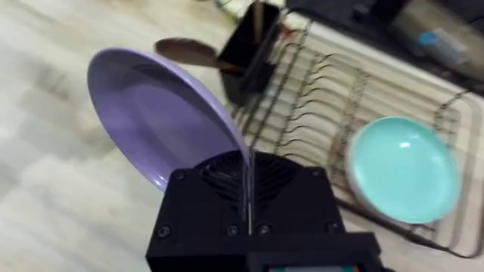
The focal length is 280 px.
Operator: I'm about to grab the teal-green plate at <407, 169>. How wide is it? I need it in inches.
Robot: 7.3 in.
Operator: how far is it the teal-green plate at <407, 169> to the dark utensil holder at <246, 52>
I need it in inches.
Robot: 13.3 in.
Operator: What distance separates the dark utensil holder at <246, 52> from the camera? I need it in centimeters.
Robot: 47.5 cm.
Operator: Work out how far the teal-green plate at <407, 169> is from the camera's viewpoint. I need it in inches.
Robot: 18.3 in.
